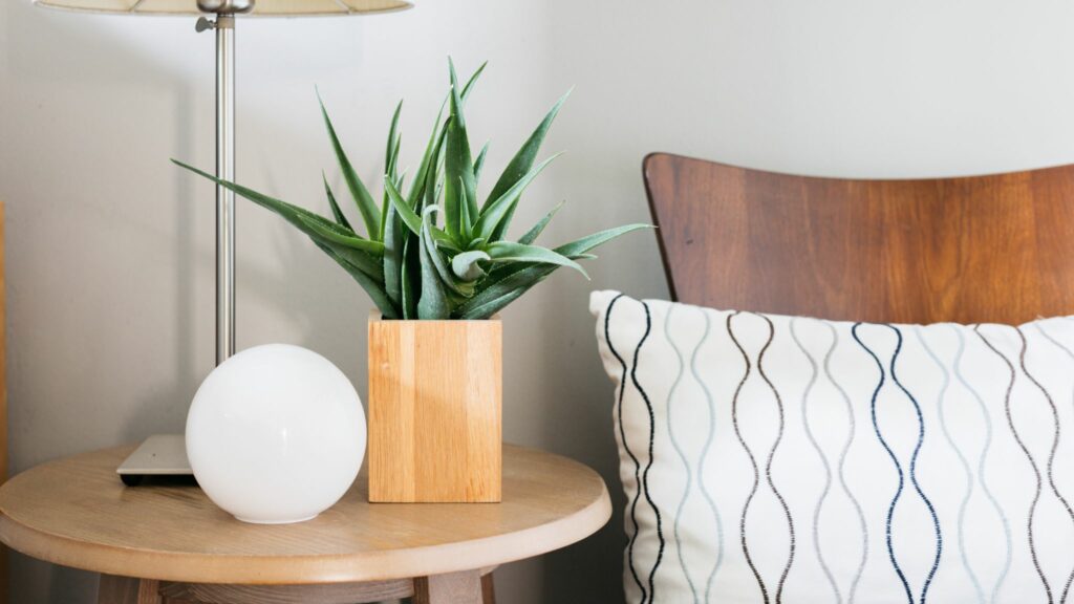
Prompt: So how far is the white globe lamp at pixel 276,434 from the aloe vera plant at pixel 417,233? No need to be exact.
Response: A straight line from the white globe lamp at pixel 276,434 to the aloe vera plant at pixel 417,233 would be 7 inches long.

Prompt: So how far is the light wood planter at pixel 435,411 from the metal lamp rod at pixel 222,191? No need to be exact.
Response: A straight line from the light wood planter at pixel 435,411 to the metal lamp rod at pixel 222,191 would be 11 inches long.

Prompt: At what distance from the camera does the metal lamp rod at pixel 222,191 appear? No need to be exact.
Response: The camera's distance to the metal lamp rod at pixel 222,191 comes out to 48 inches.

